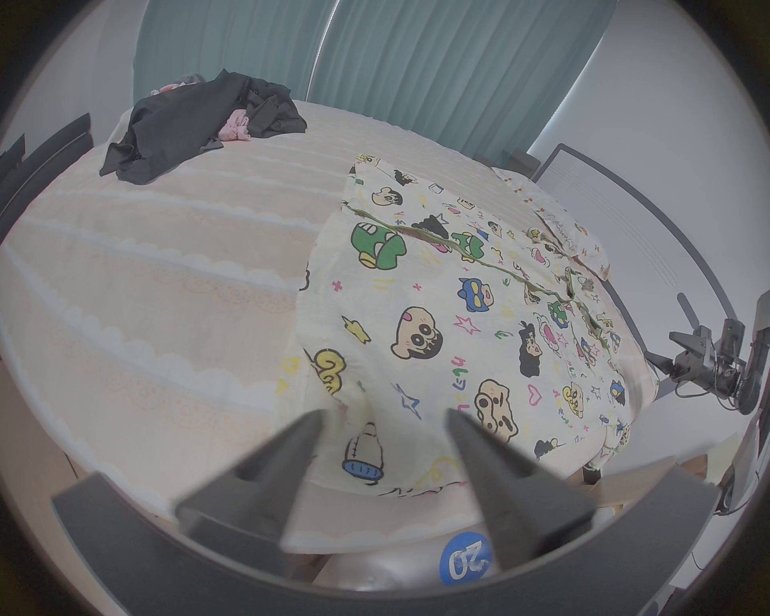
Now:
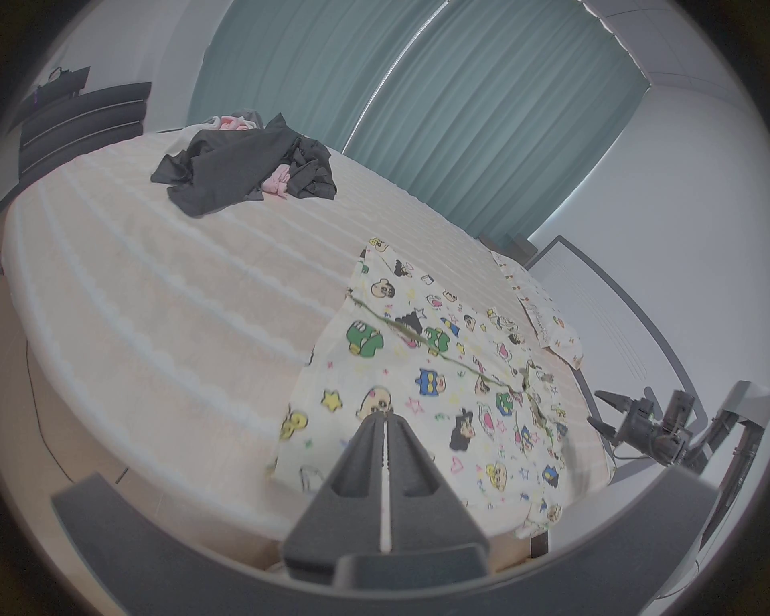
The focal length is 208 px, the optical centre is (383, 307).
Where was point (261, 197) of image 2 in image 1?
[220, 146]
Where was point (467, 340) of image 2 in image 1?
[499, 245]
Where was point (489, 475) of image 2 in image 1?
[567, 400]
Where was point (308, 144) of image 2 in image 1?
[261, 84]
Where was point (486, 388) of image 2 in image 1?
[535, 298]
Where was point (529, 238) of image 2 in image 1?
[529, 151]
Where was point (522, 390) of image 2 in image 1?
[569, 298]
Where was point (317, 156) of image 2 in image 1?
[275, 93]
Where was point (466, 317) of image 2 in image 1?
[490, 223]
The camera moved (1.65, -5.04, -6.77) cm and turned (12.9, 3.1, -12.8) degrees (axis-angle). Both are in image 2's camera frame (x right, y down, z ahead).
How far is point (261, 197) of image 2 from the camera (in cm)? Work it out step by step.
Same point in image 1: (220, 146)
Lens distortion: too large to triangulate
Depth ≈ 35.2 cm
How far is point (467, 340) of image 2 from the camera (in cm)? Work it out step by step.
Same point in image 1: (499, 245)
Lens distortion: too large to triangulate
Depth ≈ 38.7 cm
